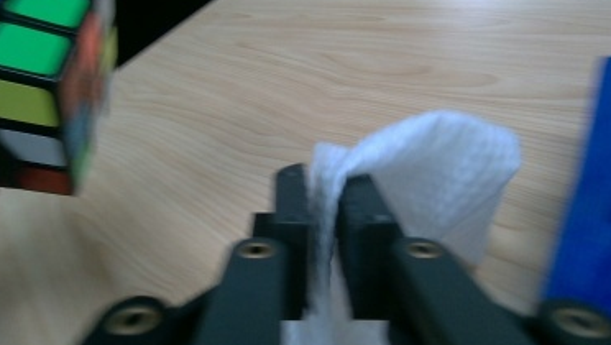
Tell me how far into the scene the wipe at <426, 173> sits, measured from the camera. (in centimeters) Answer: 10.5 centimeters
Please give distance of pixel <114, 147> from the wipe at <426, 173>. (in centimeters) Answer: 29.6 centimeters
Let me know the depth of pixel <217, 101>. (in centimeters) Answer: 30.8 centimeters
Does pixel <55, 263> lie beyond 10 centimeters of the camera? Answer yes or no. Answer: yes
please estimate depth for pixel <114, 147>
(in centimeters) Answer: 31.4 centimeters
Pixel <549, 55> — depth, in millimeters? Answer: 216 millimeters
